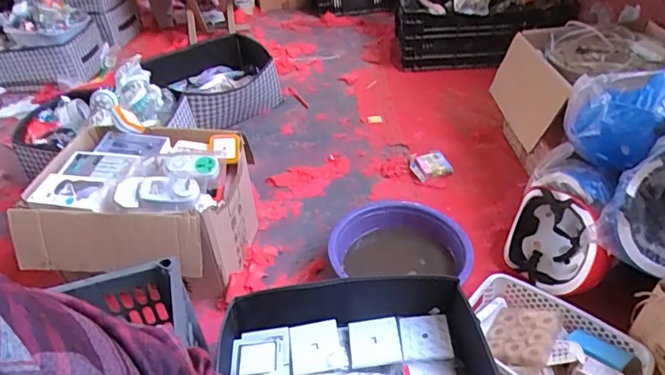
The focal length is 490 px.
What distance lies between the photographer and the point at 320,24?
2432mm

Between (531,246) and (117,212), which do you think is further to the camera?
(531,246)

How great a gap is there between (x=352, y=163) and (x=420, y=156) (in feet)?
0.69

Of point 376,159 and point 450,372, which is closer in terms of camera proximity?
point 450,372

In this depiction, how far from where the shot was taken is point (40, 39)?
6.934 feet

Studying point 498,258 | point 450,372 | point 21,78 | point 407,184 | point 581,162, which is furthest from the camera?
point 21,78

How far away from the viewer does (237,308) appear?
2.812 ft

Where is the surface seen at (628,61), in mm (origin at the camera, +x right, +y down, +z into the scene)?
(716, -304, 1182)

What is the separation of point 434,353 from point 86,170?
0.79 meters

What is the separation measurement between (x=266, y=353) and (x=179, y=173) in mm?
371

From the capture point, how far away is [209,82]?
186.2 centimetres

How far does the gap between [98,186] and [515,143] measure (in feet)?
3.59

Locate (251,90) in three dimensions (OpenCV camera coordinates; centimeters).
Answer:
(-27.3, -32.3, 163.9)

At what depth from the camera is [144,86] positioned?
4.837ft

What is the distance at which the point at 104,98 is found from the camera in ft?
4.47

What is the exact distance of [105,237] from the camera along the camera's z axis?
942mm

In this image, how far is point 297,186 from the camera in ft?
4.65

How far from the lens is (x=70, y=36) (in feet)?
6.95

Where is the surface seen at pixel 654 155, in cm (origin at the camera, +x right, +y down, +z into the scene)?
(55.4, -5.5, 84.3)

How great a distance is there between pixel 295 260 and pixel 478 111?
80.7cm

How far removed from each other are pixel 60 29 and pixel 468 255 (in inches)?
79.43

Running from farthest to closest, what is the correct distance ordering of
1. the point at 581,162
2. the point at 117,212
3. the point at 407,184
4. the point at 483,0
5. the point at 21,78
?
the point at 21,78
the point at 483,0
the point at 407,184
the point at 581,162
the point at 117,212

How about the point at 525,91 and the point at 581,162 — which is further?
the point at 525,91
